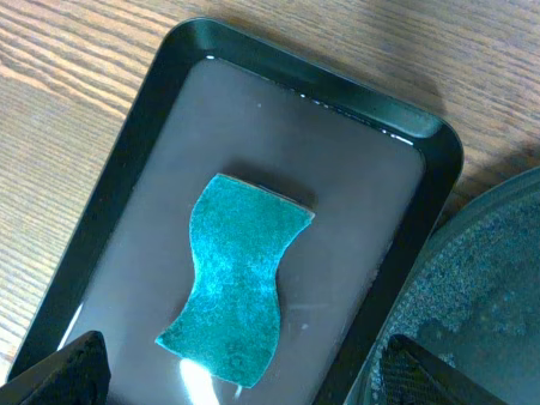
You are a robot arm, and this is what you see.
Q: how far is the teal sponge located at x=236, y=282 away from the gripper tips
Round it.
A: About 14 cm.
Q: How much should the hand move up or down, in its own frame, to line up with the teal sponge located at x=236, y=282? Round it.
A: Down: 7 cm.
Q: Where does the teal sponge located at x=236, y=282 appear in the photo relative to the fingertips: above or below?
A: Above.
